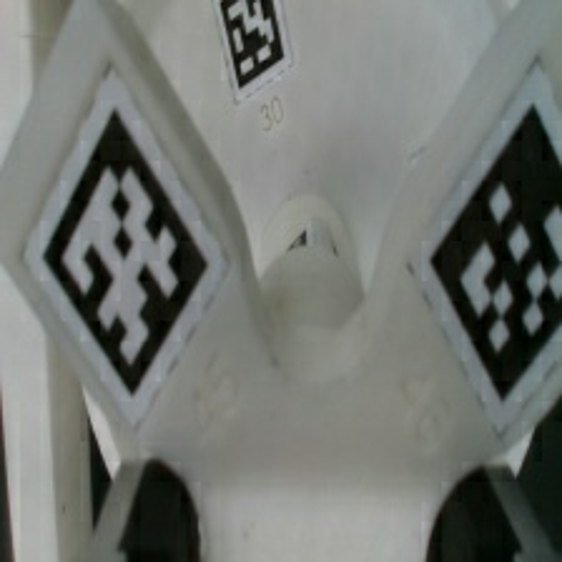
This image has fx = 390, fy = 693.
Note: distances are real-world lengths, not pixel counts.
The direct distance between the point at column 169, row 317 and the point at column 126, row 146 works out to 1.6 cm.
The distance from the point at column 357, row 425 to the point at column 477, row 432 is 2.0 cm.
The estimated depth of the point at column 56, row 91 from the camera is 6.1 cm.
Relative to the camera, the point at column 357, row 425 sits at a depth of 6.6 cm.
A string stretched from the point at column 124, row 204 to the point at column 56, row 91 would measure 1.4 cm.
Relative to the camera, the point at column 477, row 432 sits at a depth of 6.6 cm.
